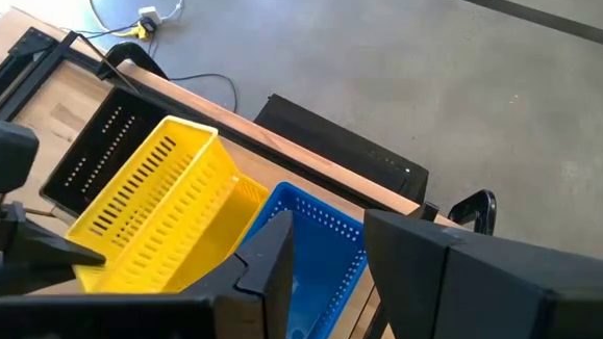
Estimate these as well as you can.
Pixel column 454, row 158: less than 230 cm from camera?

yes

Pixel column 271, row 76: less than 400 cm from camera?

yes

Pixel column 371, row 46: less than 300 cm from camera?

yes

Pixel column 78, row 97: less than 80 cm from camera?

yes

